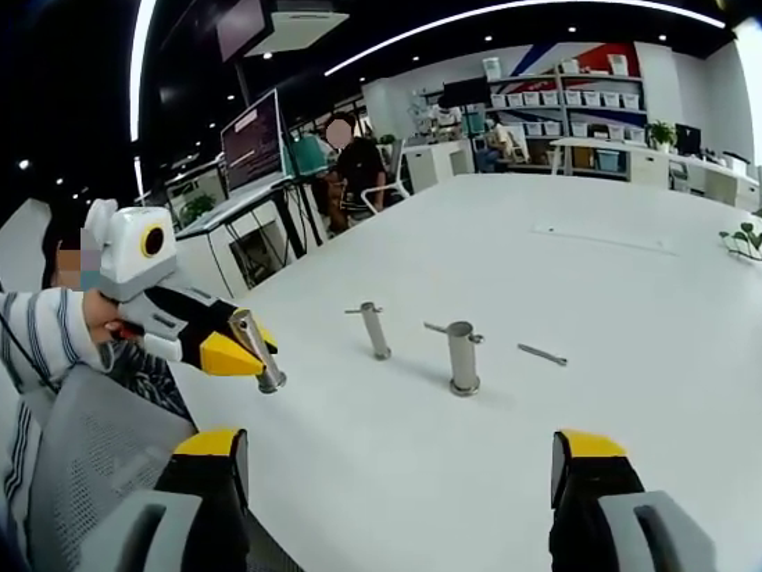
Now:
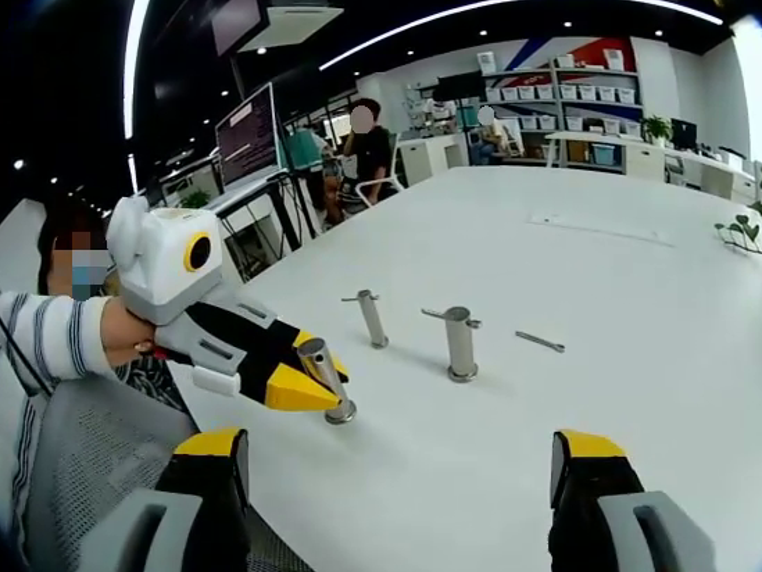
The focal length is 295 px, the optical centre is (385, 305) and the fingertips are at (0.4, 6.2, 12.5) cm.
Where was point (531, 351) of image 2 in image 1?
[534, 365]
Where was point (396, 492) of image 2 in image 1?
[395, 501]
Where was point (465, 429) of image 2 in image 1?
[466, 443]
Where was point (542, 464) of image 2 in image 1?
[542, 469]
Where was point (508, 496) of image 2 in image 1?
[508, 507]
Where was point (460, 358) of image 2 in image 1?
[462, 372]
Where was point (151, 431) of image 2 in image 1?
[154, 434]
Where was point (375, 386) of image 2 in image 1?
[377, 397]
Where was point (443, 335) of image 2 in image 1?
[446, 349]
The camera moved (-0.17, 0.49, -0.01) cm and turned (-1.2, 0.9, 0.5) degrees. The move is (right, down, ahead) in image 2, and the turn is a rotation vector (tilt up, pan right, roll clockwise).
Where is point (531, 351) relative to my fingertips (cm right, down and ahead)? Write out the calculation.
Same point in image 1: (534, 365)
Lens distortion: too large to triangulate
Depth by eye ≈ 24.2 cm
Right of the camera ≈ 13.3 cm
Down from the camera ≈ 4.3 cm
Offset = (right, down, depth) - fingertips = (13.3, 4.3, 24.2) - (0.4, 6.2, 12.5) = (12.9, -1.9, 11.7) cm
Between the fingers? no
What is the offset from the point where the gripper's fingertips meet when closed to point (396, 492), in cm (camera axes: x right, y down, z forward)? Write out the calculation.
Same point in image 1: (395, 501)
Lens distortion: too large to triangulate
Depth by eye ≈ 17.0 cm
Right of the camera ≈ 0.8 cm
Down from the camera ≈ 12.6 cm
Offset = (right, down, depth) - fingertips = (0.8, 12.6, 17.0) - (0.4, 6.2, 12.5) = (0.4, 6.4, 4.5) cm
Between the fingers? no
